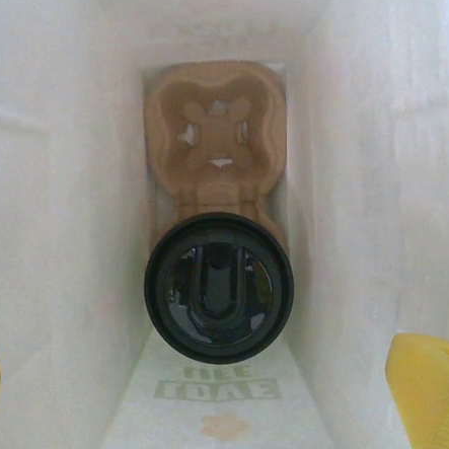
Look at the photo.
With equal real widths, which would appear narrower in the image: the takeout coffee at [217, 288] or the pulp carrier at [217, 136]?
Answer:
the pulp carrier
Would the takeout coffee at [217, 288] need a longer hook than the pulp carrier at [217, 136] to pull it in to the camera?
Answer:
no
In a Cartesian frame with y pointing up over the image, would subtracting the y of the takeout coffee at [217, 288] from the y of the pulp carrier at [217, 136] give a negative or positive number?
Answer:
positive
